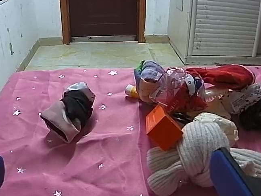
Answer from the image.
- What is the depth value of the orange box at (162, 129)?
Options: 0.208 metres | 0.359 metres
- 0.208 metres
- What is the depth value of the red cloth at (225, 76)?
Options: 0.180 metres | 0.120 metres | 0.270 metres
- 0.270 metres
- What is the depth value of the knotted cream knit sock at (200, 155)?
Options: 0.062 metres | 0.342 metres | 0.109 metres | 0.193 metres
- 0.193 metres
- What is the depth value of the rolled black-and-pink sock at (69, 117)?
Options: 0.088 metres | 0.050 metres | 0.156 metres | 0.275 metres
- 0.275 metres
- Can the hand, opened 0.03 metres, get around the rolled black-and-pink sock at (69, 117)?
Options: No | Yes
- No
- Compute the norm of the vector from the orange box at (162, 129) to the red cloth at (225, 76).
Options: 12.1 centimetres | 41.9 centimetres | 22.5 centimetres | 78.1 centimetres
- 12.1 centimetres
